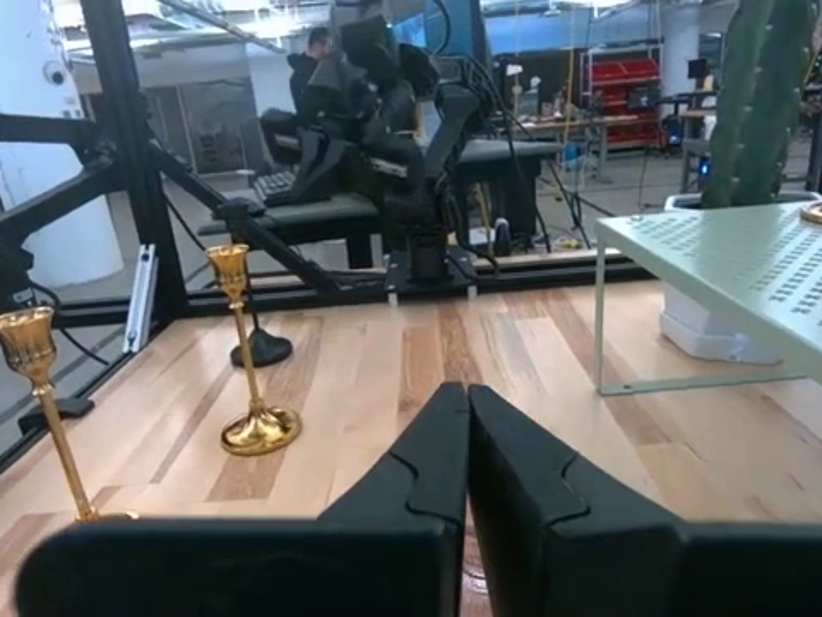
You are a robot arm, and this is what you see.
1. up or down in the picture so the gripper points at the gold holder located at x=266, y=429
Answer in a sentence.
In the gripper's camera frame, the direction toward the gold holder located at x=266, y=429 is down.
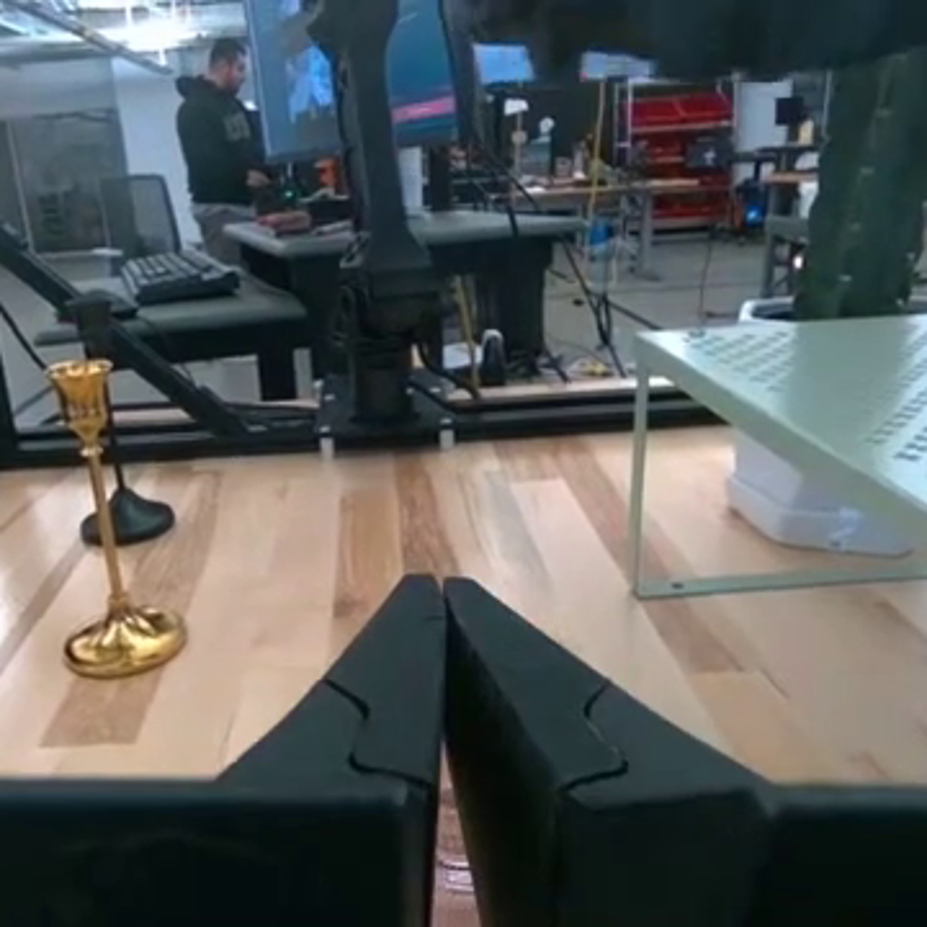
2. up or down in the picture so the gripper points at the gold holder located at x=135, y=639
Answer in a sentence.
In the gripper's camera frame, the direction toward the gold holder located at x=135, y=639 is down.
